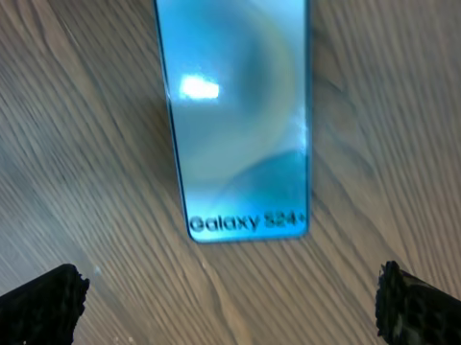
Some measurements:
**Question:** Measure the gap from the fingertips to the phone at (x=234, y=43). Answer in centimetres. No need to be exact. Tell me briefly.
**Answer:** About 12 cm from the phone.

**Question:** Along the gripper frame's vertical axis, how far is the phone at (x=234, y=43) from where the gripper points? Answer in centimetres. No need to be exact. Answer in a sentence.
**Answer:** Move the gripper 6 cm up.

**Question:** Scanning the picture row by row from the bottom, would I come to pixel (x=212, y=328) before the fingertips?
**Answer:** Yes.

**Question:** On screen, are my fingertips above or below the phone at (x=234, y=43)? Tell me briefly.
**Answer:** The fingertips appear below the phone at (x=234, y=43) in the 2D image.

